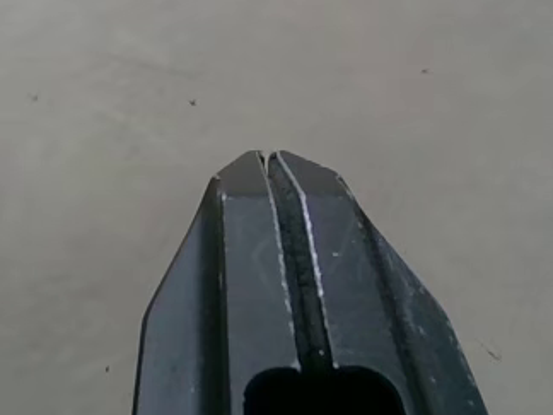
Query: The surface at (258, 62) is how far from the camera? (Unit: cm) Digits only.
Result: 13.4
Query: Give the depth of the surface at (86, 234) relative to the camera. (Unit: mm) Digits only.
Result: 106
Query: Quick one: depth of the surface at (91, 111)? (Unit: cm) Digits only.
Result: 11.9
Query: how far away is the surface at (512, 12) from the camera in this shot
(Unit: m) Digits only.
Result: 0.161
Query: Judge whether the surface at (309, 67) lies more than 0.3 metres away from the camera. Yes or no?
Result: no
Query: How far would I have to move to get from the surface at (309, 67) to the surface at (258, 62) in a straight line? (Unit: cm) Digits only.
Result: 1.1
